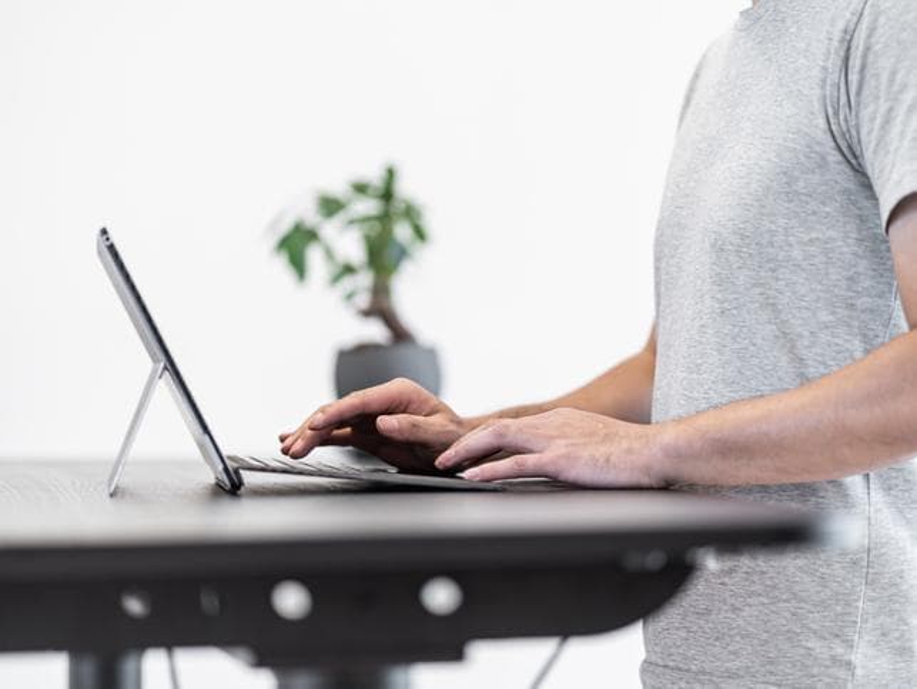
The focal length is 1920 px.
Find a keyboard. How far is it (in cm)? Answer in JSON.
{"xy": [355, 472], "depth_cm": 125.1}
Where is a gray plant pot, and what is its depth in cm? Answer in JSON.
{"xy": [385, 367], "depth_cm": 259.1}
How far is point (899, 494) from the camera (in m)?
1.359
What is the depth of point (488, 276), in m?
3.139
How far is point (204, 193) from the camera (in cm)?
298.3
